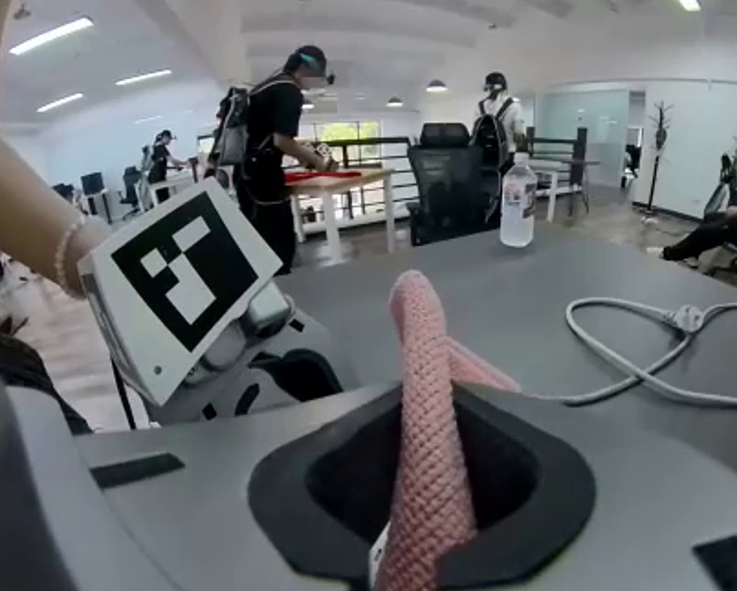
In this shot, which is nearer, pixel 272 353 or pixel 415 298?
pixel 415 298

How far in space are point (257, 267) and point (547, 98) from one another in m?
6.661

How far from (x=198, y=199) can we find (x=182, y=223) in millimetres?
14

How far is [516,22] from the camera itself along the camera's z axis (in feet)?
10.458

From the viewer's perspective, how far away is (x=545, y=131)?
4.256 m

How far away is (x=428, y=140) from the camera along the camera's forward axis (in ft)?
5.279

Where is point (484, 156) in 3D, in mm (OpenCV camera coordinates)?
(824, -999, 1708)

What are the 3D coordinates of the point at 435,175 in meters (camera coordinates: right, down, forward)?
(0.422, -0.784, 1.653)

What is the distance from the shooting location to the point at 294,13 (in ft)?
10.156

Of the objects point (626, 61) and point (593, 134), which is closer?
point (626, 61)

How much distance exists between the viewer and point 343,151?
2779mm

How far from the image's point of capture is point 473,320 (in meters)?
0.352

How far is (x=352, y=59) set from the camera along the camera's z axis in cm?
439.0

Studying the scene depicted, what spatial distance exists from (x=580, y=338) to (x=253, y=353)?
345 millimetres

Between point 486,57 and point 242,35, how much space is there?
15.806 feet

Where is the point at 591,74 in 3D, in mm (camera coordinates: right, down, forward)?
(3744, -3772, 2802)

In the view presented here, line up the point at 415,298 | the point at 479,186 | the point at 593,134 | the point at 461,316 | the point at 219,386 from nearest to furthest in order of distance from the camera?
the point at 415,298
the point at 219,386
the point at 461,316
the point at 479,186
the point at 593,134

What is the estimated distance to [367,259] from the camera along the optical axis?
561 mm

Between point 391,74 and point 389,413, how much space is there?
639.7cm

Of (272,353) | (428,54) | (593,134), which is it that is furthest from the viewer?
(428,54)

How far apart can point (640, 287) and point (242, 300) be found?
551 millimetres

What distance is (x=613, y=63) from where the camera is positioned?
2.369 meters
